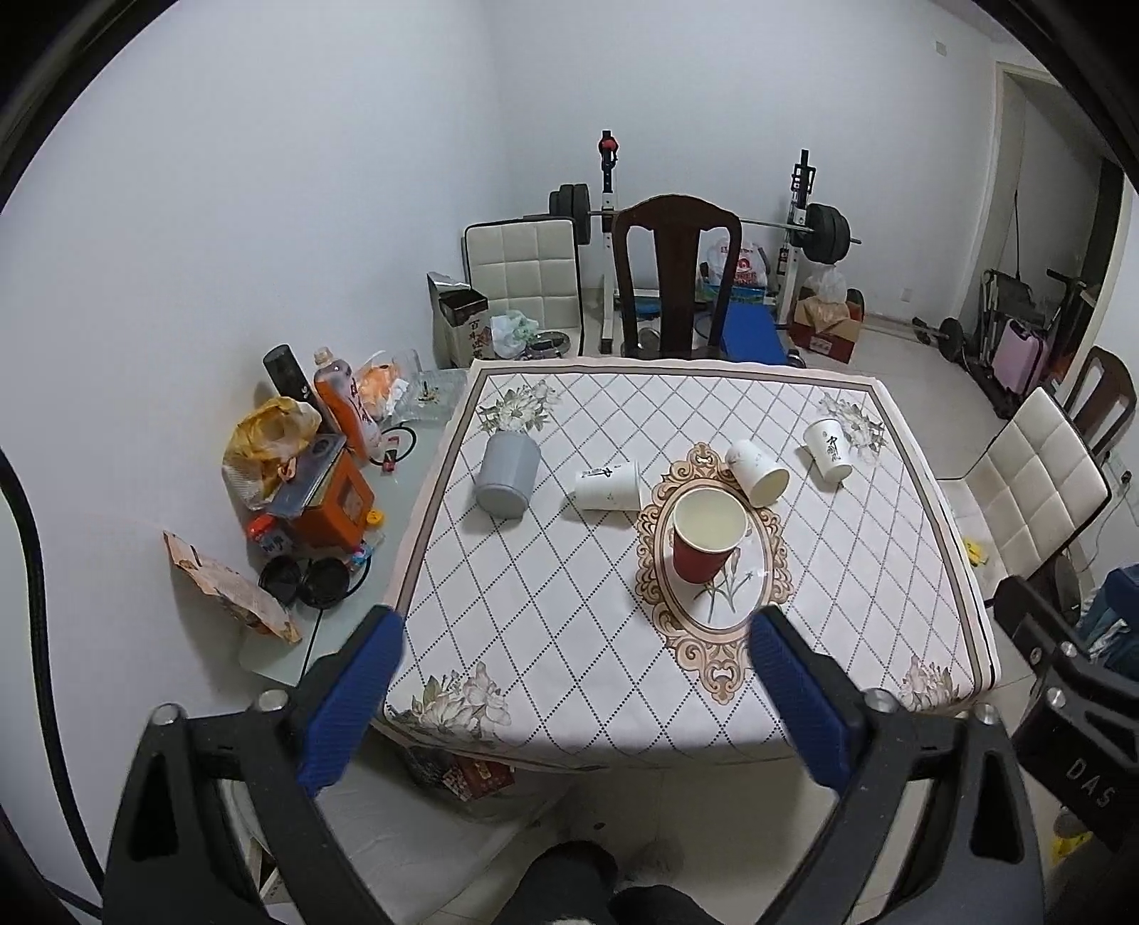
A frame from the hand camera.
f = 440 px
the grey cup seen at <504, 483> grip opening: 8cm
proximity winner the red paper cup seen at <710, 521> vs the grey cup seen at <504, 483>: the red paper cup
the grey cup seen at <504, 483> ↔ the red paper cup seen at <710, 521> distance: 27cm
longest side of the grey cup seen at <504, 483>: 13cm
